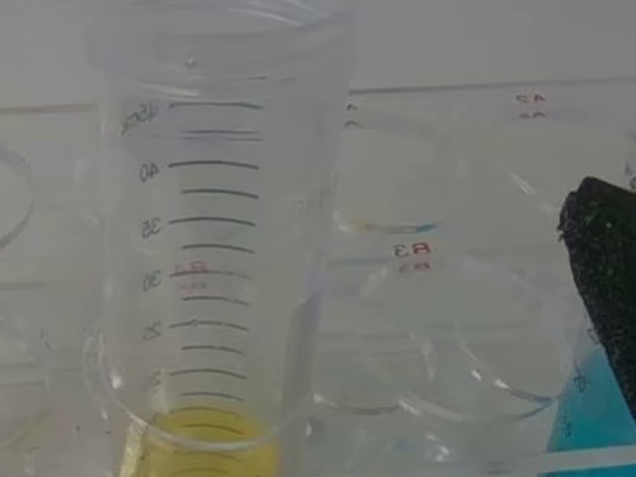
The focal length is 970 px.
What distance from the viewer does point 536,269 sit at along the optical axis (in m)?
0.264

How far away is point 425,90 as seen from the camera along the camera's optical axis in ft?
1.028

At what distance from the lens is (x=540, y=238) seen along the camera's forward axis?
0.274 meters

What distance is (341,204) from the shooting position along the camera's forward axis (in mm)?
270

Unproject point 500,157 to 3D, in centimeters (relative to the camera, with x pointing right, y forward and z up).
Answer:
(5.1, 29.7, 2.3)

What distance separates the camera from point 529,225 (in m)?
0.278

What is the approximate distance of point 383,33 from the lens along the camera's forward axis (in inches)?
13.03

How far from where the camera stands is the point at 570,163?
30.2 centimetres

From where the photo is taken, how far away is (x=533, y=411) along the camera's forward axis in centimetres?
22.8

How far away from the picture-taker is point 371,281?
24.9 cm
